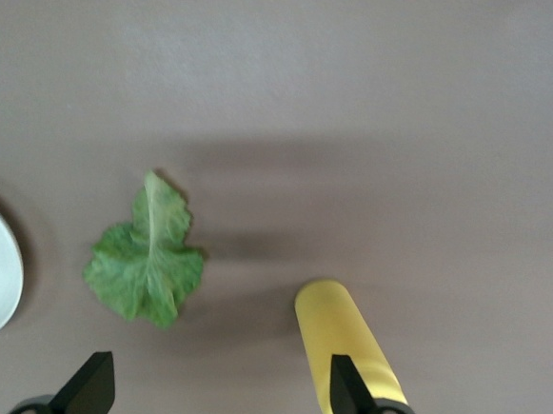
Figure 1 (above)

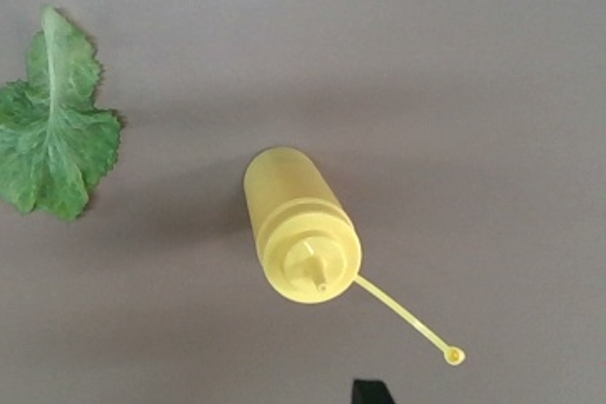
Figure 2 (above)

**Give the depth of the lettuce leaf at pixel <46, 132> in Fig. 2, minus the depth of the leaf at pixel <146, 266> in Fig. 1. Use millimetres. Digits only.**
141

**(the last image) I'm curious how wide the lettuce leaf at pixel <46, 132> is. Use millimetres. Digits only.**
113

